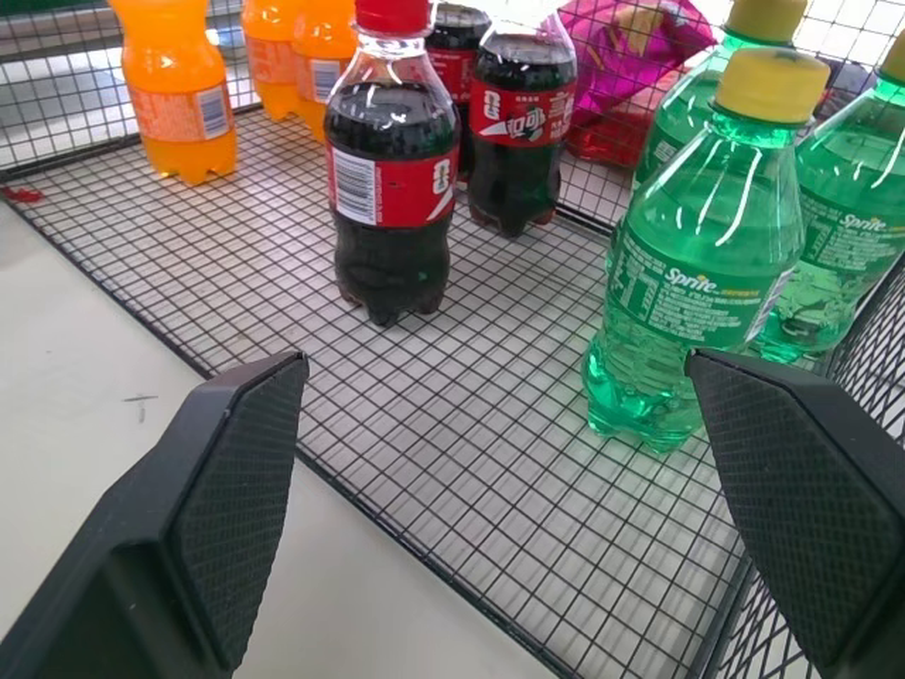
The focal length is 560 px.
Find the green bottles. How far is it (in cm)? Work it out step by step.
Location: (702, 262)
Endpoints: (613, 433), (802, 55)
Size in the image = √((802 - 613)² + (433 - 55)²) = 423 px
True size ≈ 15.8 cm
Distance from the camera = focal length × true size / size in the image = 560 × 15.8 / 423 = 20.9 cm
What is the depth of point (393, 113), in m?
0.24
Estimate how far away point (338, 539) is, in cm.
21.5
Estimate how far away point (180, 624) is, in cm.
6.2
